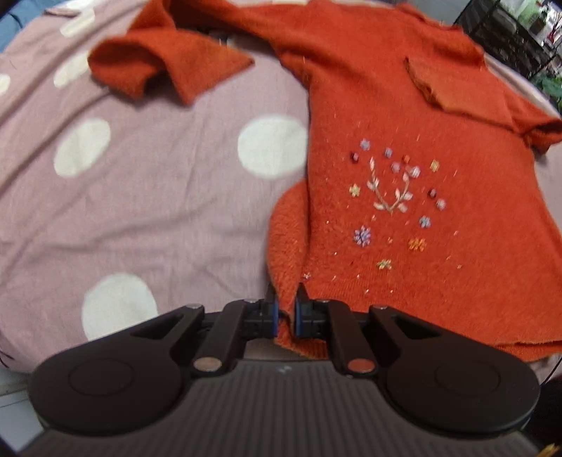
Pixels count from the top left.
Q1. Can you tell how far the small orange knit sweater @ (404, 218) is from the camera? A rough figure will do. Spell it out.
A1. twenty centimetres

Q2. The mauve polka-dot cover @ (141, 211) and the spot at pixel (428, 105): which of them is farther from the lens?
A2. the spot at pixel (428, 105)

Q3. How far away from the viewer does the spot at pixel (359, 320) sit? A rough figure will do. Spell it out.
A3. nine centimetres

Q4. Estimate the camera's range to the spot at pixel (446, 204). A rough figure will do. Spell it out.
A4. twenty-one centimetres

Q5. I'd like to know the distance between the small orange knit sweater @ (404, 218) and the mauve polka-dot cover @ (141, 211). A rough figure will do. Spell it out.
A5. twenty-two centimetres

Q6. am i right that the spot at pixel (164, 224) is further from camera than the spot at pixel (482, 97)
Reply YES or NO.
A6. NO

